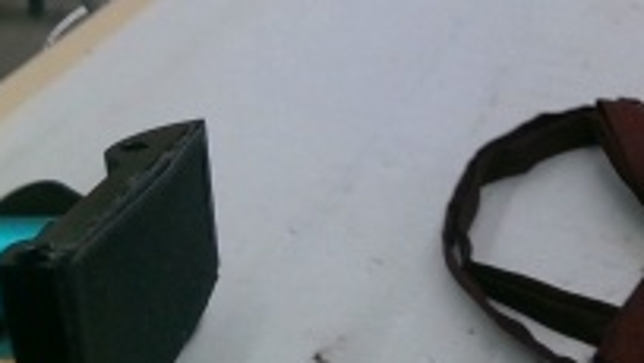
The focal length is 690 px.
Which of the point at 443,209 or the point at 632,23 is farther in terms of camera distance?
the point at 632,23

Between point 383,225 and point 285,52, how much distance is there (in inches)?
5.34

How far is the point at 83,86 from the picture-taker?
0.393 meters

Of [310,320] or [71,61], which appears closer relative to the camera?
[310,320]

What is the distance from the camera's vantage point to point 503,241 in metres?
0.248

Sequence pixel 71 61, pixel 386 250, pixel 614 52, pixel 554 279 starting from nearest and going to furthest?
pixel 554 279 < pixel 386 250 < pixel 614 52 < pixel 71 61

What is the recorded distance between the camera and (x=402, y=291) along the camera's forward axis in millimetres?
247

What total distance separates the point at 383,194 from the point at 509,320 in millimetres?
82

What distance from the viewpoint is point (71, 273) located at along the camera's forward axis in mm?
64

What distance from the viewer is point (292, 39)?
0.373 metres

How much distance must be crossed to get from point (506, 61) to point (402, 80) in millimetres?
50

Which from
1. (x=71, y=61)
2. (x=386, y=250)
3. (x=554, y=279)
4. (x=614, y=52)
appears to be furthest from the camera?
(x=71, y=61)

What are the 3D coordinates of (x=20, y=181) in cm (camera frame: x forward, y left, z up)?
(34.9, 14.2, 0.1)

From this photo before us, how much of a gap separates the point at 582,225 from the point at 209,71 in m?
0.214

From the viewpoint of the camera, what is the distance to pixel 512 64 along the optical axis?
0.311m

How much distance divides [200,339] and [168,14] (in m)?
0.233

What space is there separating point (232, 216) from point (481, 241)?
0.348 ft

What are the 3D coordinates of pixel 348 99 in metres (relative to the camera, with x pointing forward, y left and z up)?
(0.326, -0.013, 0.039)

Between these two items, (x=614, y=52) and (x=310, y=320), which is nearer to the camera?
(x=310, y=320)

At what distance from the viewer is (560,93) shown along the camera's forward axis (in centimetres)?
29.0

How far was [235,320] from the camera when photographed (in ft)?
0.853

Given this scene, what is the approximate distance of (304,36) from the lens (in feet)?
1.218

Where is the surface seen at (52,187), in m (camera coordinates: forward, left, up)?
(0.293, 0.107, -0.002)
